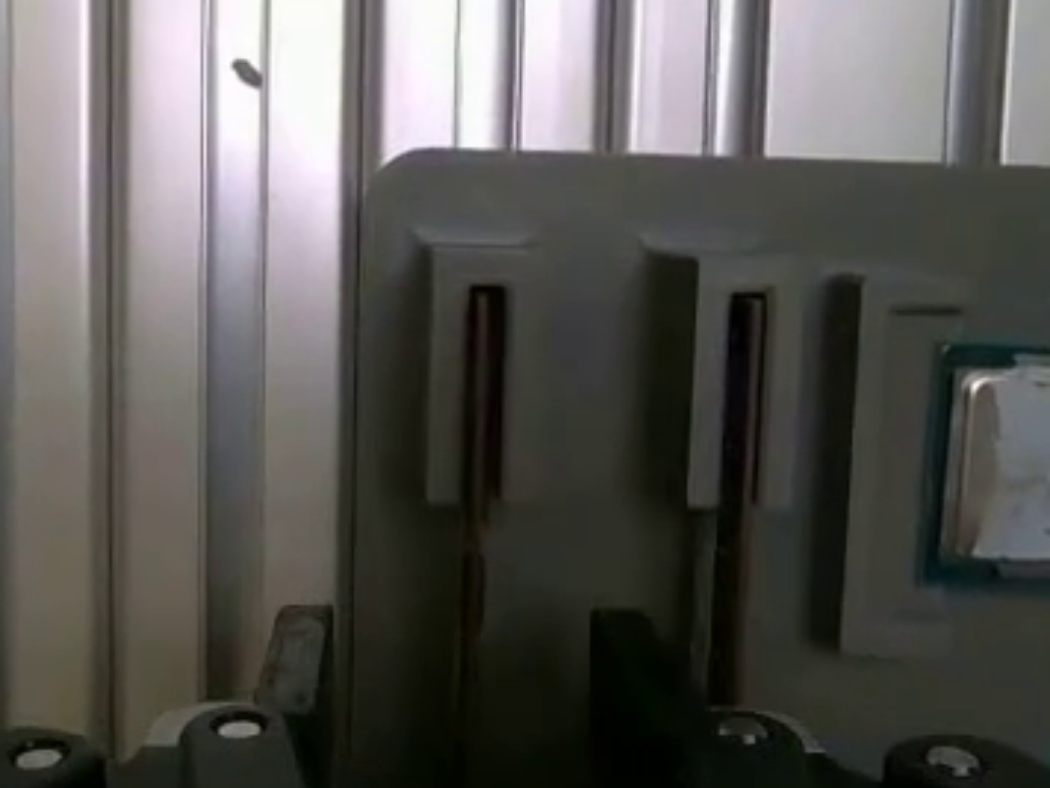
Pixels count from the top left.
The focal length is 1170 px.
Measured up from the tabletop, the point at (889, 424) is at 1.6 centimetres.
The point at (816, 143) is 0.0 centimetres above the tabletop.
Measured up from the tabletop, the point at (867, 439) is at 1.7 centimetres.
